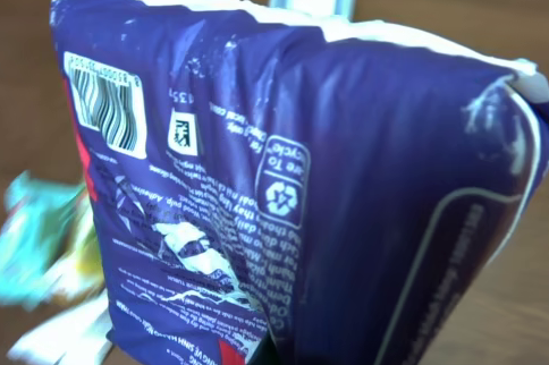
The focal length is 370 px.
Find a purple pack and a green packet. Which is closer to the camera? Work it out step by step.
Purple pack: pixel (319, 153), depth: about 6.6 cm
Green packet: pixel (6, 282), depth: about 36.4 cm
Depths: 6.6 < 36.4
Closer to the camera: purple pack
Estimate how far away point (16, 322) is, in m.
0.375
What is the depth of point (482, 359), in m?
0.339
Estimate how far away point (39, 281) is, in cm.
36.0
